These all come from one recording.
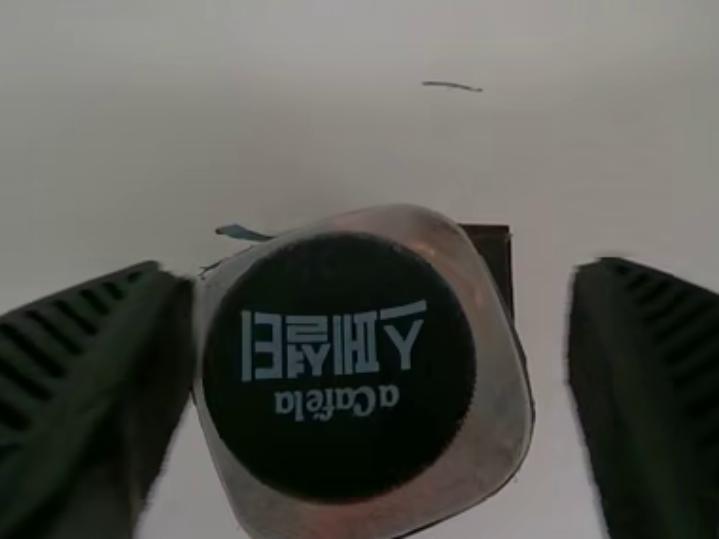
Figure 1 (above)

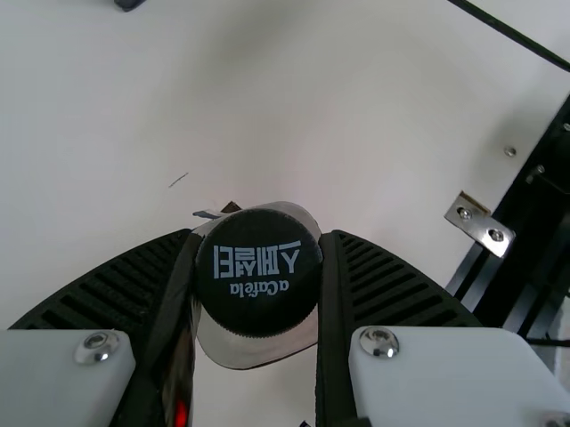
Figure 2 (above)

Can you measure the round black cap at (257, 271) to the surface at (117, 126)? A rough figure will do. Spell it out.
Thirty-four centimetres
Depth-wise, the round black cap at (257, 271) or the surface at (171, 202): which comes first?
The round black cap at (257, 271)
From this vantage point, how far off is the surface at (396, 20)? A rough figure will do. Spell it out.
Forty-four centimetres
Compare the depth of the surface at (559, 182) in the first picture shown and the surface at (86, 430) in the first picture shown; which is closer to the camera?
The surface at (86, 430) in the first picture shown
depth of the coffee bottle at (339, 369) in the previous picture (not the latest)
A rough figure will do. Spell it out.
Ten centimetres
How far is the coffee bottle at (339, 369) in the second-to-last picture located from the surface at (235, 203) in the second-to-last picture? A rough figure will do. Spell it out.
Nineteen centimetres
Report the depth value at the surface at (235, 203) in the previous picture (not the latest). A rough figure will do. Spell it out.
Twenty-eight centimetres
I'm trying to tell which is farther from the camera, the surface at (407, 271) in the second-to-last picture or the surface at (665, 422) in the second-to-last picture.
The surface at (407, 271) in the second-to-last picture
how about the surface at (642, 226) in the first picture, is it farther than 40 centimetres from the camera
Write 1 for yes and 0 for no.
0
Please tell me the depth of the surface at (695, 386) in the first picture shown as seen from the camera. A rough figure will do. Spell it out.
Nine centimetres
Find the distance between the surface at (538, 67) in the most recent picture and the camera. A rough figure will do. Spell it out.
Forty-three centimetres
